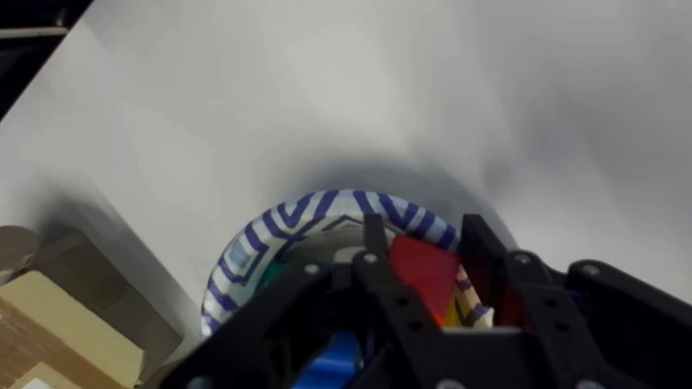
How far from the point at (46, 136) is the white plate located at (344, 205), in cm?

23.9 centimeters.

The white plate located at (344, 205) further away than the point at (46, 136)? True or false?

False.

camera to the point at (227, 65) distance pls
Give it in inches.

8.0 inches.

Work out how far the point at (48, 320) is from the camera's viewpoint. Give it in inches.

10.7 inches.

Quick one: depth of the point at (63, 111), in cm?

26.1 centimeters.

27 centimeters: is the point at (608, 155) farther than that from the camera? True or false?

False.

